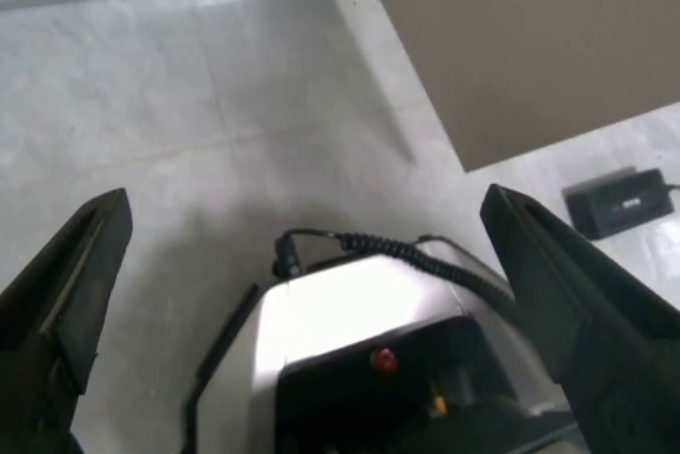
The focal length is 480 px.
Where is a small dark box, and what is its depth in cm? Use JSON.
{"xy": [619, 196], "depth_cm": 91.1}
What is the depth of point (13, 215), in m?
0.706
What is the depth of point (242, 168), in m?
0.791
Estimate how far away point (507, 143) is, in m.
0.645
